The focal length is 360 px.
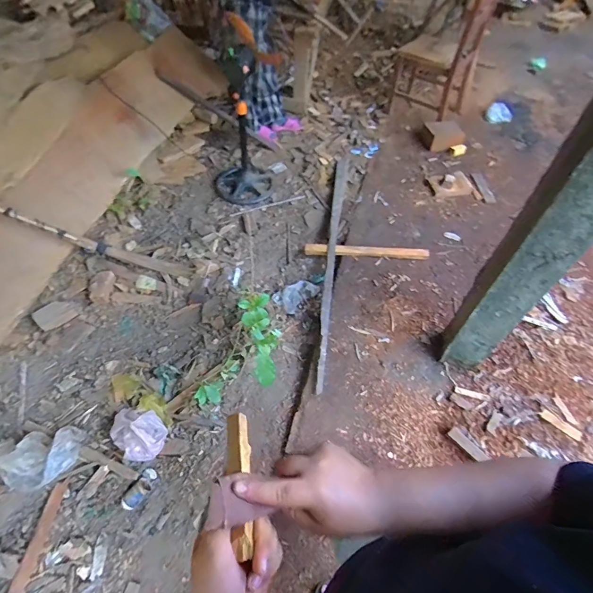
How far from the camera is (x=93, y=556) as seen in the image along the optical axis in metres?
1.237

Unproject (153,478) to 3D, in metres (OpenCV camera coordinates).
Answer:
(-0.544, 0.693, 1.365)

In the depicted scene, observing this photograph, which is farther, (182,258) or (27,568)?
(182,258)

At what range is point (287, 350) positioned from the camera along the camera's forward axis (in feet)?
5.419

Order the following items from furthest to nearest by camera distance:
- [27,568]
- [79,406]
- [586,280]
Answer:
[586,280], [79,406], [27,568]

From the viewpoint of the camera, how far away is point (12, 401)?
5.062 feet

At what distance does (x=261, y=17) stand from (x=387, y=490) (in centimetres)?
243.7

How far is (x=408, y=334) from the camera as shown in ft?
5.317

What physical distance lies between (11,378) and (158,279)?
771mm

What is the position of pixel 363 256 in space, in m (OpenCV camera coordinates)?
(0.358, -0.212, 1.909)

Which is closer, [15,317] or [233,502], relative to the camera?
[233,502]

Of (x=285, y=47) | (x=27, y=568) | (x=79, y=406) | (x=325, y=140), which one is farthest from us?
(x=325, y=140)

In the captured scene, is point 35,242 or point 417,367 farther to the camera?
point 35,242

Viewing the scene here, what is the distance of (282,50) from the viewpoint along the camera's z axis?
91.43 inches

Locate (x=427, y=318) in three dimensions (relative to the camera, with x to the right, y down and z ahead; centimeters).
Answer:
(60.7, 10.1, 165.7)

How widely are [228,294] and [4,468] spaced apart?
109.0 centimetres

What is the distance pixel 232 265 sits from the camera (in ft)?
6.275

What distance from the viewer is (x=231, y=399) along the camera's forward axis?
150.6cm

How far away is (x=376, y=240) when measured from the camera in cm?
199.7

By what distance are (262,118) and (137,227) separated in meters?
1.179

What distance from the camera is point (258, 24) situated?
204.4 centimetres

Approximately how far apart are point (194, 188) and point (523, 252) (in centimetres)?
197.3

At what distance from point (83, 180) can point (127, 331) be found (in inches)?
37.39
